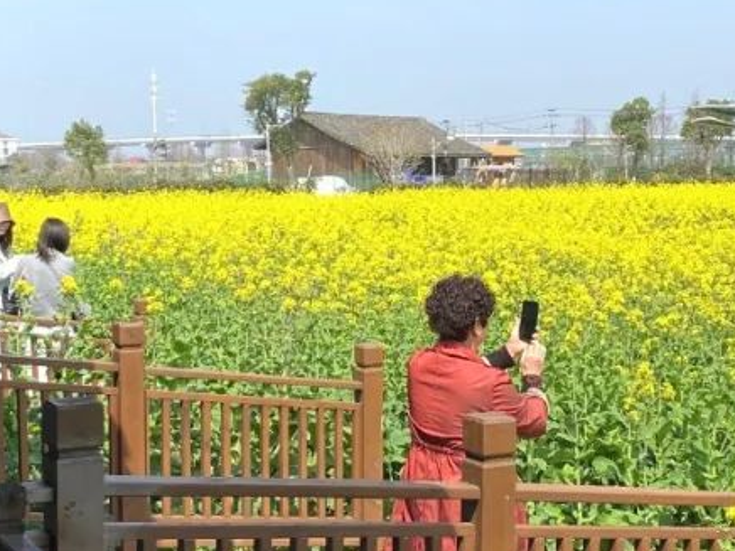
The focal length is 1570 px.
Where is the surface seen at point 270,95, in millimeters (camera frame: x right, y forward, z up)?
(-4560, 75433, 8519)

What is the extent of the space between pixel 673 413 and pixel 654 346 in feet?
5.62

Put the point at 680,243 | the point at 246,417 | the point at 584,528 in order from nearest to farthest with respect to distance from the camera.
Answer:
the point at 584,528 < the point at 246,417 < the point at 680,243

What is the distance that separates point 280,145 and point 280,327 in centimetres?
4739

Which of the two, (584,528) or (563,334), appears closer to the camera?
(584,528)

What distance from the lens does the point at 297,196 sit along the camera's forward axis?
2689 centimetres

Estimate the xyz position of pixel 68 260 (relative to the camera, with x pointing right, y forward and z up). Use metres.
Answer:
(-2.07, 11.03, 0.10)

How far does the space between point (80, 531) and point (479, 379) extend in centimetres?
198

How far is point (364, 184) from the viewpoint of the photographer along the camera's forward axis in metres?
45.1

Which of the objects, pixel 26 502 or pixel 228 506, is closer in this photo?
pixel 26 502

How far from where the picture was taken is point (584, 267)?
14.4 m

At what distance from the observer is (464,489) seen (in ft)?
14.3

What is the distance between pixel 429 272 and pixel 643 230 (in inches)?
270

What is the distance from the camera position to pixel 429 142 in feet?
214

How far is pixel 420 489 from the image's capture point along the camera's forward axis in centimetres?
425

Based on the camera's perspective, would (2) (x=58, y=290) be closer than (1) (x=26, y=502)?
No

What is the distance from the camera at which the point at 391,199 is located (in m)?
25.9

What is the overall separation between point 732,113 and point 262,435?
52929 mm

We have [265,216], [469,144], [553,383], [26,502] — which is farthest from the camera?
[469,144]

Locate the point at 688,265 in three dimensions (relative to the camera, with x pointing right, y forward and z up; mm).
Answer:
(2681, 13044, 86)

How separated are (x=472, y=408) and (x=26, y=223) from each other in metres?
19.8

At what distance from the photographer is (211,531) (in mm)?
3766

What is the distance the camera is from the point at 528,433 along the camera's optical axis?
5.38 m
